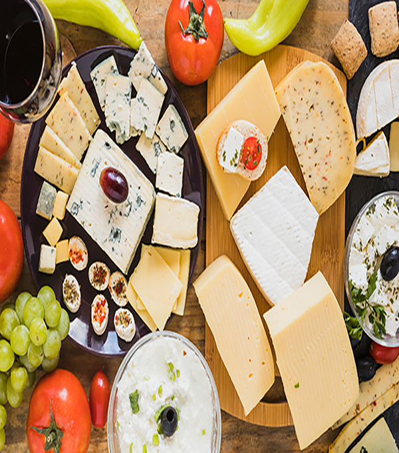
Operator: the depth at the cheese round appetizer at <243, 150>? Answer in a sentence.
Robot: The z-distance from the camera to the cheese round appetizer at <243, 150> is 529 mm.
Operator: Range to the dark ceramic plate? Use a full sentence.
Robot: The camera's distance to the dark ceramic plate comes out to 531 mm.
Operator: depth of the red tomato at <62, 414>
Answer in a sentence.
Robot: The red tomato at <62, 414> lies at roughly 490 mm from the camera.
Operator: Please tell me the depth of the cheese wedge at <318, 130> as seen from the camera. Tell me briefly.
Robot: The cheese wedge at <318, 130> sits 549 mm from the camera.
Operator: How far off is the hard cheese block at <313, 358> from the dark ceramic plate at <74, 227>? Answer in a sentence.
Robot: The Euclidean distance from the dark ceramic plate at <74, 227> to the hard cheese block at <313, 358> measures 243 mm.
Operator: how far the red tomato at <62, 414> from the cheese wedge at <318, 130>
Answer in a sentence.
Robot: The real-world distance between the red tomato at <62, 414> and the cheese wedge at <318, 130> is approximately 329 mm.
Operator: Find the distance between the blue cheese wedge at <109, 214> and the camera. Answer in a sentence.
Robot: The blue cheese wedge at <109, 214> lies at roughly 528 mm from the camera.
